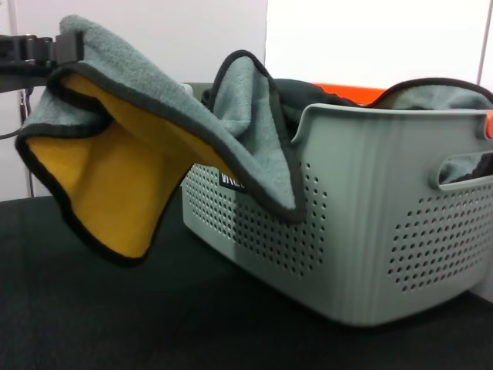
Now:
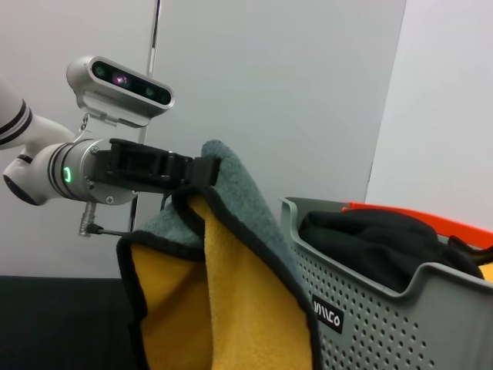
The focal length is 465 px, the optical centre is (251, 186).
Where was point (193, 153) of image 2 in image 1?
hidden
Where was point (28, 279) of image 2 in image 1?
out of view
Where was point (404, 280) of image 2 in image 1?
[294, 128]
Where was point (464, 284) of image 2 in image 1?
[343, 115]
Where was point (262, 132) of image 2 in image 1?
[148, 23]
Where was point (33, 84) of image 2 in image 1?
out of view
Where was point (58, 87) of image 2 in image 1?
out of view
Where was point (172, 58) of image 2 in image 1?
out of view
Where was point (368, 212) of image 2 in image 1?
hidden
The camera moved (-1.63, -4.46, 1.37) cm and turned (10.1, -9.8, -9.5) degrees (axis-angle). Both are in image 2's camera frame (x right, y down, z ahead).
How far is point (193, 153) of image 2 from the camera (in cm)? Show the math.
Same point in image 1: hidden, so can't triangulate
Depth by eye ≈ 74.1 cm
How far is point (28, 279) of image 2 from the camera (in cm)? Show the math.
Same point in image 1: out of view, so can't triangulate
Depth by eye ≈ 67.6 cm
